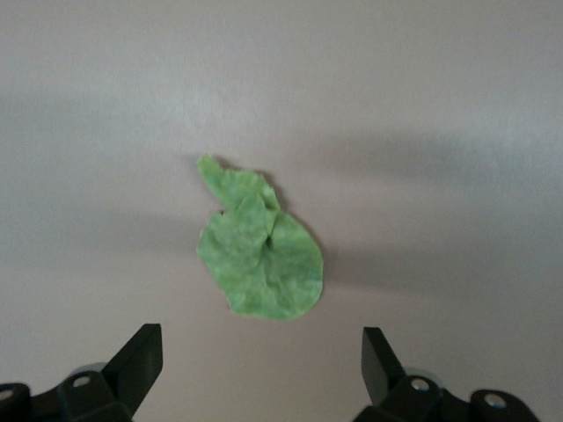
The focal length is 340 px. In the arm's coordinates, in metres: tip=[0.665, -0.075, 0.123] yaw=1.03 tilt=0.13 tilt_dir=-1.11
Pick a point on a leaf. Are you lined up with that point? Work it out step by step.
Leaf: at (259, 254)
Going straight down, the gripper lands at: (281, 260)
Gap right in the picture ≈ -0.019 m
Gap up in the picture ≈ 0.005 m
Picture right, in the arm's axes = (cos(yaw), sin(yaw)) = (cos(1.03), sin(1.03)) = (0.515, 0.857)
Picture up, in the arm's axes = (-sin(yaw), cos(yaw)) = (-0.857, 0.515)
Move = gap right · picture right + gap up · picture up = -0.019 · (0.515, 0.857) + 0.005 · (-0.857, 0.515) = (-0.014, -0.014) m
Target = tip + move = (0.665, -0.075) + (-0.014, -0.014) = (0.651, -0.089) m
Distance to move = √((-0.014)² + (-0.014)²) = 0.01980 m
Lined up (within 0.02 m)? 0.01980 < 0.02, so yes
